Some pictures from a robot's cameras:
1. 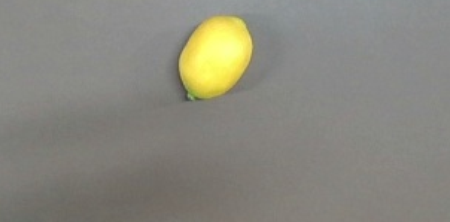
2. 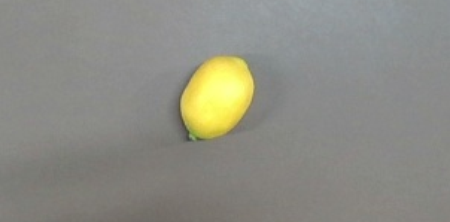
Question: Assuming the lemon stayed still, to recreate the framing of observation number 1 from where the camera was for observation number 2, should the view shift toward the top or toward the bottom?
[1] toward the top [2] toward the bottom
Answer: 2

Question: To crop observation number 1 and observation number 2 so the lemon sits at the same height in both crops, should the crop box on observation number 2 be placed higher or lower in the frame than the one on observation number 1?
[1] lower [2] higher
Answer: 1

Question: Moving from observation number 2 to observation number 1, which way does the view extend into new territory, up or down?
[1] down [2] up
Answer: 1

